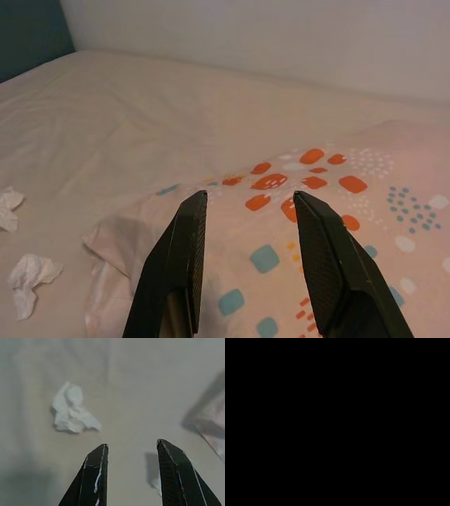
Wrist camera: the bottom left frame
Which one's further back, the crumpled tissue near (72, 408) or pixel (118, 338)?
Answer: Pixel (118, 338) is further.
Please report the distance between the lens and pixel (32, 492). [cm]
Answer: Its depth is about 29.9 cm.
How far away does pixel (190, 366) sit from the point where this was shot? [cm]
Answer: The camera is 36.9 cm from pixel (190, 366).
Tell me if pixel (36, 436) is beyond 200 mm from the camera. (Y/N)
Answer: Y
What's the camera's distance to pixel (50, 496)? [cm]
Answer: About 29.5 cm from the camera.
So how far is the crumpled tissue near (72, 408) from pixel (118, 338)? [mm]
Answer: I'd say 152 mm.
